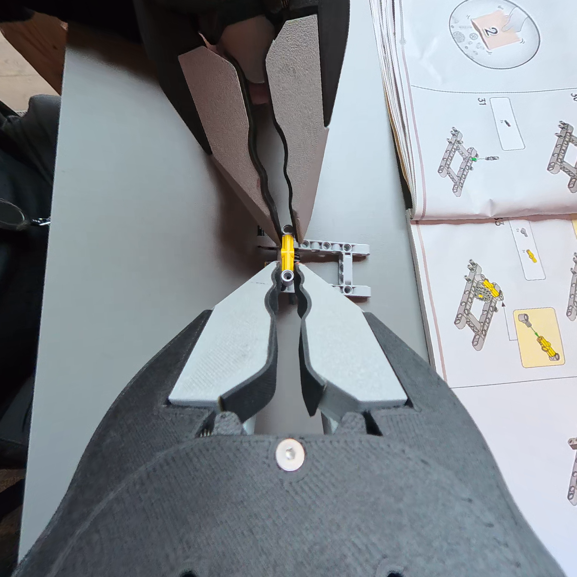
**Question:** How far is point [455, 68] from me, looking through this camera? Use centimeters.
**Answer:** About 21.6 centimeters

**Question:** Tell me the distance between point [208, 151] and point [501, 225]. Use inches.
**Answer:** About 8.8 inches

